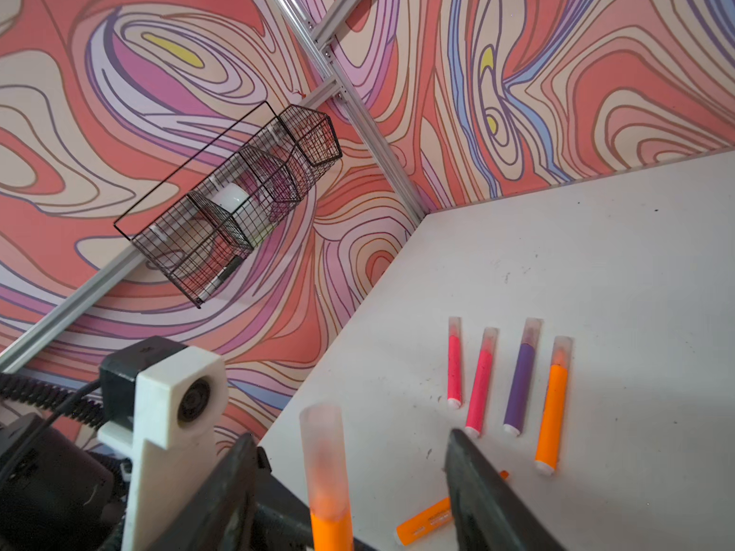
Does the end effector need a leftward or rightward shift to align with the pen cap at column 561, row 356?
Right.
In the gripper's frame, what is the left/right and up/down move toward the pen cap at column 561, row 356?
Right 23 cm; down 14 cm.
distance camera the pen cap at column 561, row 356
33 cm.
